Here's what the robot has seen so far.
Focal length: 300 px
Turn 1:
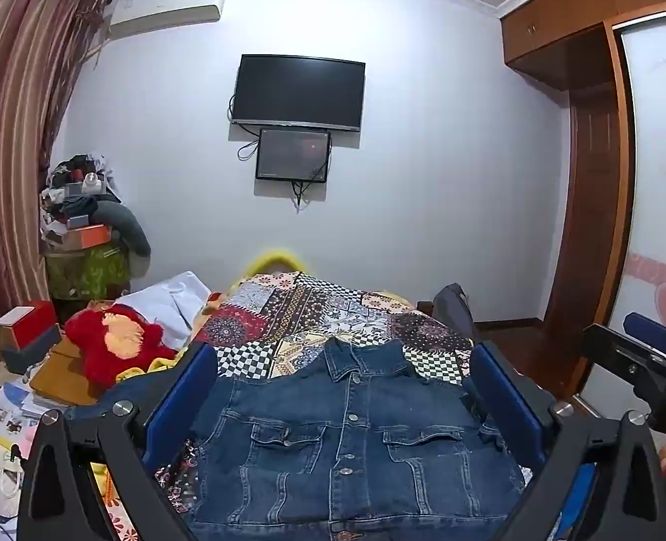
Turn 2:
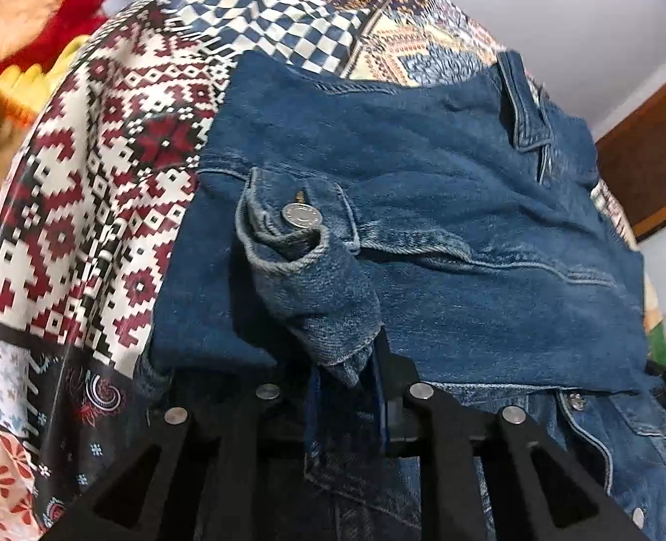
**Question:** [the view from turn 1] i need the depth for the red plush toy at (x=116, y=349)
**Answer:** 0.59 m

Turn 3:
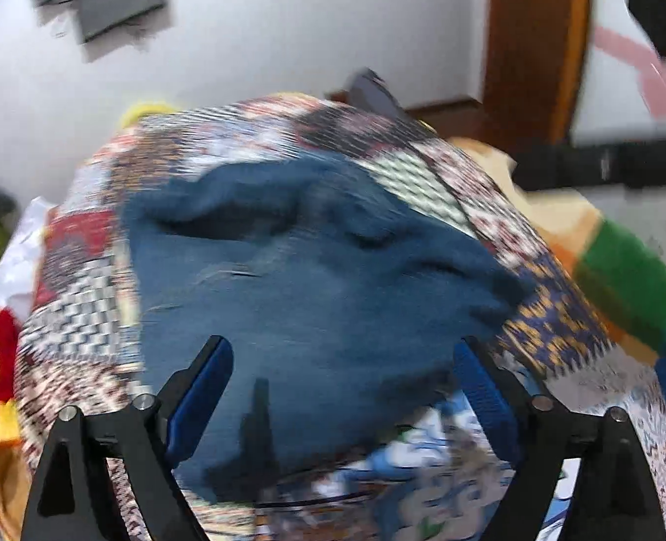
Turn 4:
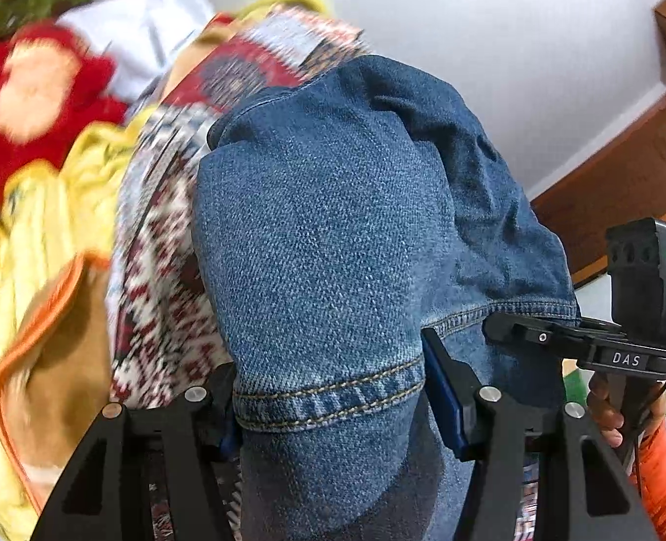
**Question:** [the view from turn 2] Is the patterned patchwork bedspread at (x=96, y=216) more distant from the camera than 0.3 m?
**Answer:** No

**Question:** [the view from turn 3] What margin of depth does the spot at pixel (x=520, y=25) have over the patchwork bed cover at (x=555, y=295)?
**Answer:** 0.88 m

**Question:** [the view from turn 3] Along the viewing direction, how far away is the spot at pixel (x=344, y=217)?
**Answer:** 0.21 m

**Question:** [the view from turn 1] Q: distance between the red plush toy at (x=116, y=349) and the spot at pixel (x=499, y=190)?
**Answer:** 2.27 m

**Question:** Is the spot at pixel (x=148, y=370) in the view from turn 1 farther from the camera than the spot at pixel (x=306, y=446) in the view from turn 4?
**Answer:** Yes

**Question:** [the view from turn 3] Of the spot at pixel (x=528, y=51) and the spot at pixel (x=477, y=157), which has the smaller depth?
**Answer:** The spot at pixel (x=477, y=157)

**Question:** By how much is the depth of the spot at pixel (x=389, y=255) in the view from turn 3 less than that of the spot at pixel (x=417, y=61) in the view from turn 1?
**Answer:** 1.37 m

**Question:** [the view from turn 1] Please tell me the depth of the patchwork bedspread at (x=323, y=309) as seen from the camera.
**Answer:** 0.96 m

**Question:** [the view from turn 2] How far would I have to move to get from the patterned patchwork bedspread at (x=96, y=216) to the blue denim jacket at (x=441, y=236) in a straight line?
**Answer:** 0.18 m

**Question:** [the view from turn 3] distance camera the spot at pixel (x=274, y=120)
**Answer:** 0.58 m

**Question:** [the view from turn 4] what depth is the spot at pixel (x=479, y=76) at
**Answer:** 1.25 m

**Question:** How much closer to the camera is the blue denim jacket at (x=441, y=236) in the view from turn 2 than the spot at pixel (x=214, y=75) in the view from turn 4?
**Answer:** 0.19 m

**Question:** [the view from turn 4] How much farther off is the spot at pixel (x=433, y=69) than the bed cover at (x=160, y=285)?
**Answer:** 1.03 m

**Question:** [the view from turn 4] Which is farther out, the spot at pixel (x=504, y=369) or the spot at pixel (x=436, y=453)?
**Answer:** The spot at pixel (x=504, y=369)

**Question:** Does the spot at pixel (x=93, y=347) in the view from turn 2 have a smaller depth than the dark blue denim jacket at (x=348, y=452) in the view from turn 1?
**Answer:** Yes

